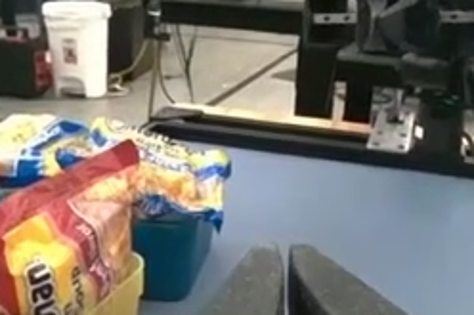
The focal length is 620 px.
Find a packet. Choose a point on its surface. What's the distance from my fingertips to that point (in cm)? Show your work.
Where the fingertips would meet: pixel (286, 270), depth ≈ 11.0 cm
Packet: pixel (52, 231), depth ≈ 30.5 cm
Ahead = object depth - fingertip depth = 30.5 - 11.0 = 19.5 cm
Right of the fingertips ≈ -9.7 cm
Down from the fingertips ≈ 1.5 cm
Straight-line distance = sqrt(ahead^2 + right^2 + down^2) = sqrt(19.5^2 + (-9.7)^2 + 1.5^2) = 21.8 cm
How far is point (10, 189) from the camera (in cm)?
46.6
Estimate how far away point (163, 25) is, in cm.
130.1
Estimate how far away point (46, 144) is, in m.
0.49
